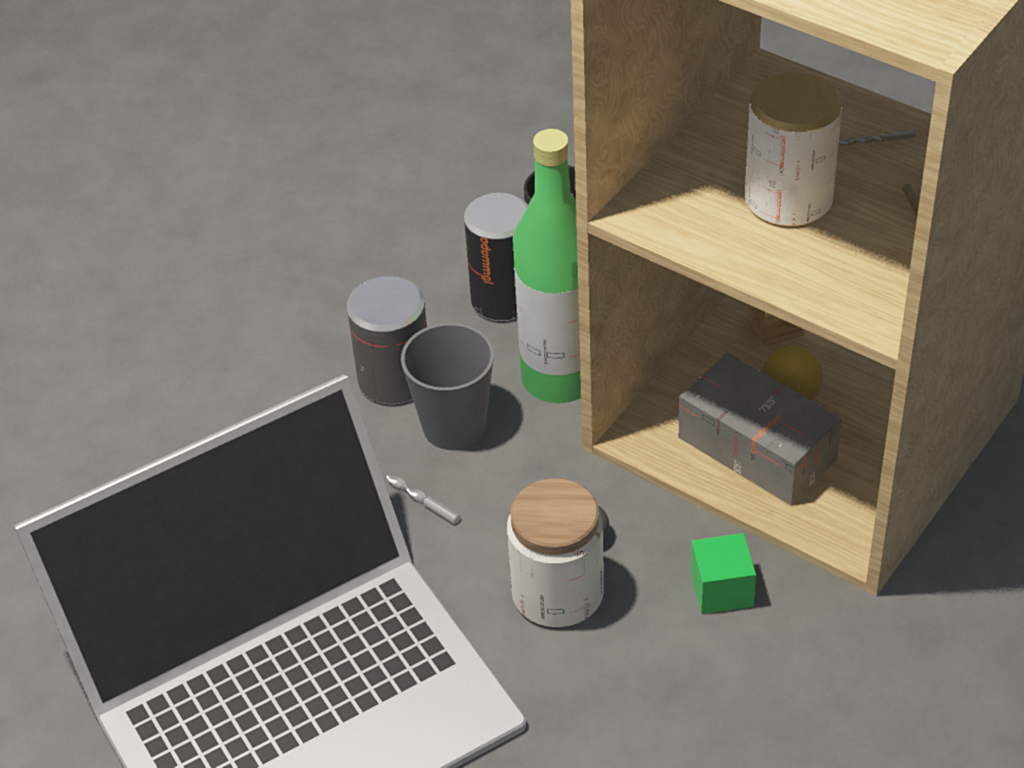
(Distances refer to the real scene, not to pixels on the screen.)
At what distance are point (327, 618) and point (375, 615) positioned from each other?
4.3cm

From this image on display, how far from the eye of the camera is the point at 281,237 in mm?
2140

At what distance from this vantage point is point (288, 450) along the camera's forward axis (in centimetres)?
174.0

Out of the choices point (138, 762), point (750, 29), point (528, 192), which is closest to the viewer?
point (138, 762)

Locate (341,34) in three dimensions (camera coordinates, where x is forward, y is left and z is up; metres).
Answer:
(2.376, 0.201, 0.413)

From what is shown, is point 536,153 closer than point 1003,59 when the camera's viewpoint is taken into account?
No

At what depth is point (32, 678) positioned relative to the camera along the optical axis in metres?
1.76

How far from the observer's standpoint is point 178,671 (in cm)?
174.4

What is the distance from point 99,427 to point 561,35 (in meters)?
0.75

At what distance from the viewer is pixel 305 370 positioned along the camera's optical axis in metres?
2.00

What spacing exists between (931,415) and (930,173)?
0.32 metres

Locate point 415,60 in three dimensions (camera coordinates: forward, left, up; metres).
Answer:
(2.337, 0.112, 0.376)

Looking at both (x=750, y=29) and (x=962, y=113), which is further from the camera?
(x=750, y=29)

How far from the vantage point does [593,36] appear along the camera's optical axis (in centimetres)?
156.7

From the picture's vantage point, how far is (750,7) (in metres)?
1.43

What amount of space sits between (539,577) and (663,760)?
186mm

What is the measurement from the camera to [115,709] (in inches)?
67.89
